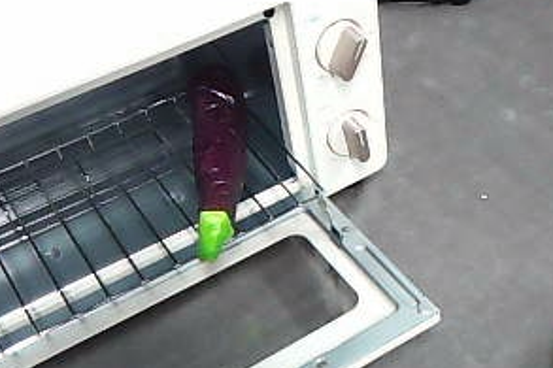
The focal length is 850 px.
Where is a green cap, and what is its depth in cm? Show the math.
Location: (214, 225)
Edges: (216, 210), (216, 257)
Apparent size = 257 - 210 = 47 px
Physical size ≈ 3.0 cm
Distance = focal length · physical size / apparent size = 850 · 3.0 / 47 = 54.3 cm
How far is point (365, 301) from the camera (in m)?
0.57
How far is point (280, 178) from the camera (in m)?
0.65
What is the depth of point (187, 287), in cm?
59.3
